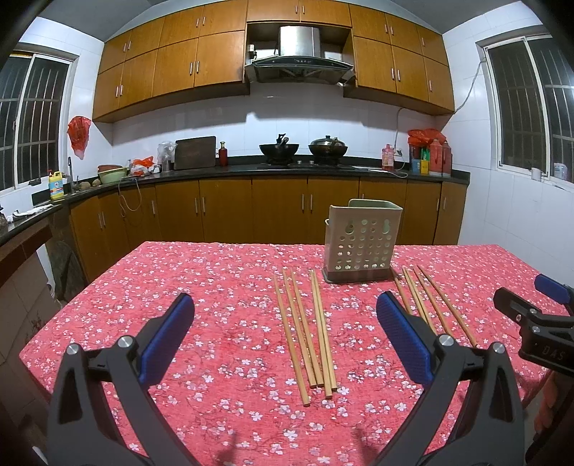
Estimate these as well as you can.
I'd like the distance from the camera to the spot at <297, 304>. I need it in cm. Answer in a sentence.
In this image, the depth of the spot at <297, 304> is roughly 33.9cm.

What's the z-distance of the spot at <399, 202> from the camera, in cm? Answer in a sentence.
Measured from the camera, the spot at <399, 202> is 155.1cm away.

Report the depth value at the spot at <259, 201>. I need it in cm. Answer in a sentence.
The spot at <259, 201> lies at roughly 151.0cm from the camera.

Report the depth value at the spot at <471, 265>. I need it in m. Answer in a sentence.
Relative to the camera, the spot at <471, 265> sits at a depth of 0.430m.

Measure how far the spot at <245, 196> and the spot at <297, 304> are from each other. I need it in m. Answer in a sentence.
Measured in 3D, the distance from the spot at <245, 196> to the spot at <297, 304> is 1.251m.

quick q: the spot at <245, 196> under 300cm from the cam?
yes

